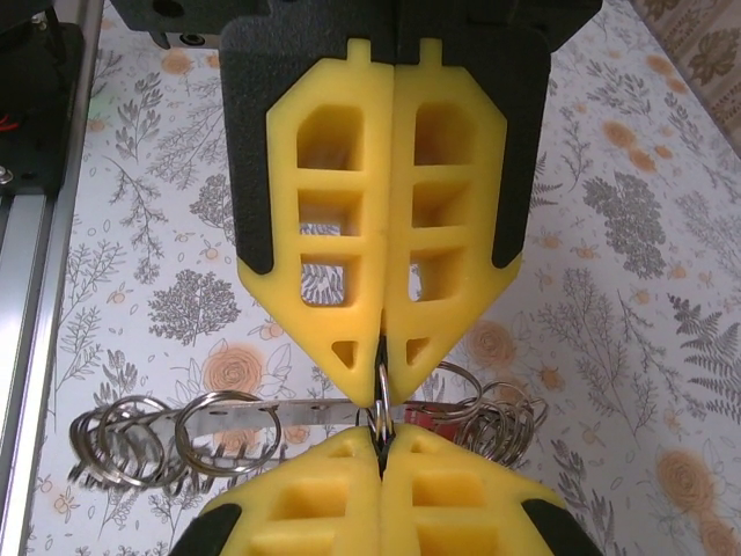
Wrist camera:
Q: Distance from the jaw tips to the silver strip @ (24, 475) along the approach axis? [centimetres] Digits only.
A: 12.1
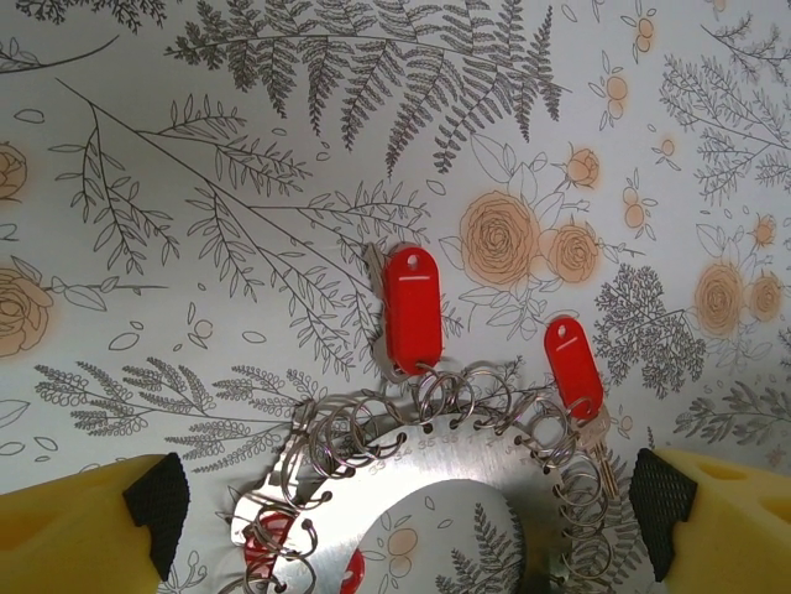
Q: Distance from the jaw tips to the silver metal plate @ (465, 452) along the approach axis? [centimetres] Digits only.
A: 8.2
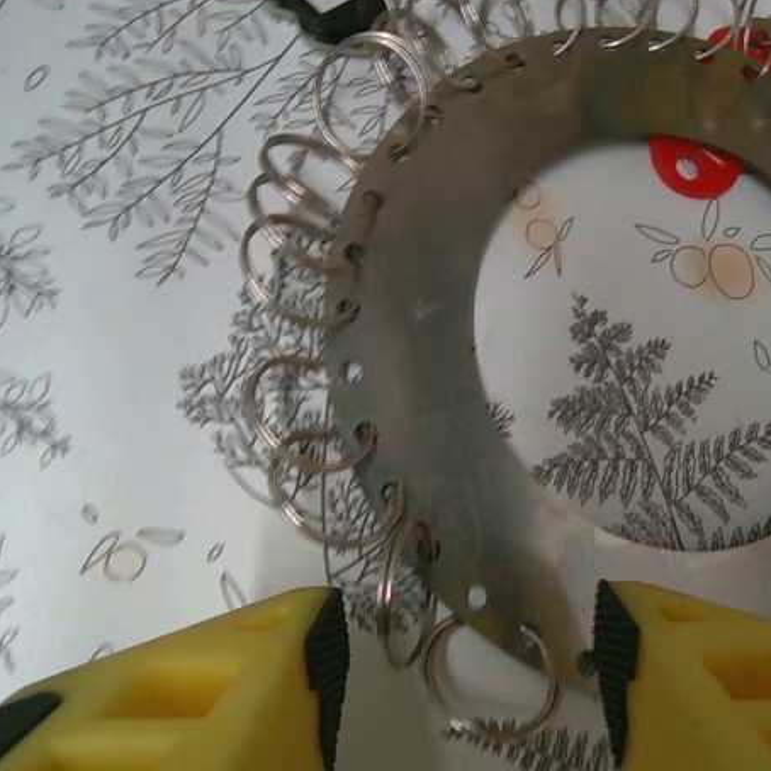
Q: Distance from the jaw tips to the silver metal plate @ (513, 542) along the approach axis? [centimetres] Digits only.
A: 2.5
